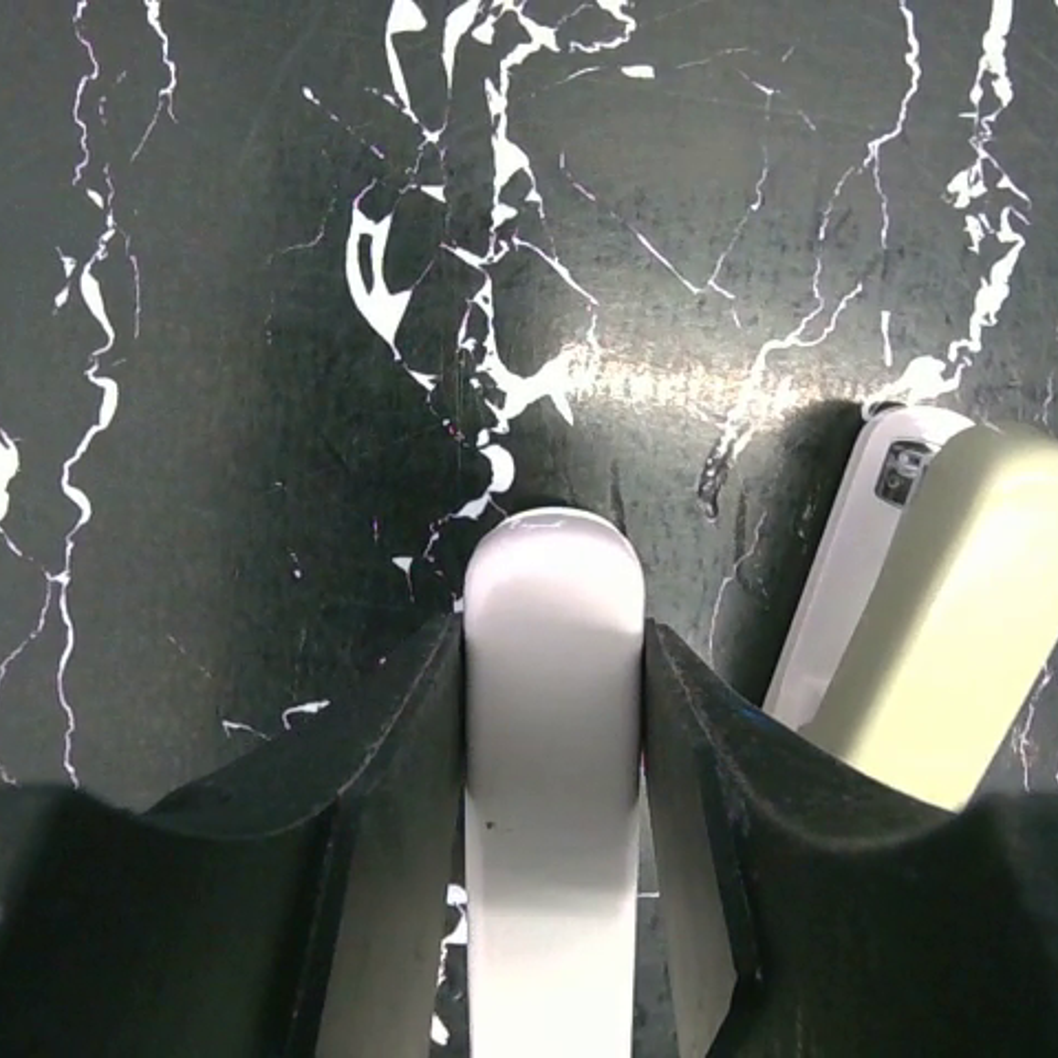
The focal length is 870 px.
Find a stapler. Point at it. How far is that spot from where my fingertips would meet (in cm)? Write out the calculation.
Where the fingertips would meet: pixel (552, 641), depth ≈ 14.9 cm
Stapler: pixel (948, 624), depth ≈ 14.5 cm
Forward = object depth − fingertip depth = 14.5 − 14.9 = -0.4 cm
Right of the fingertips ≈ 6.7 cm
Down from the fingertips ≈ -0.3 cm
Distance = √(forward² + right² + down²) = √((-0.4)² + 6.7² + (-0.3)²) = 6.7 cm
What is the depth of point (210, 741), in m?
0.189
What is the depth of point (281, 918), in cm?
5.1
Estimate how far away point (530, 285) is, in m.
0.175
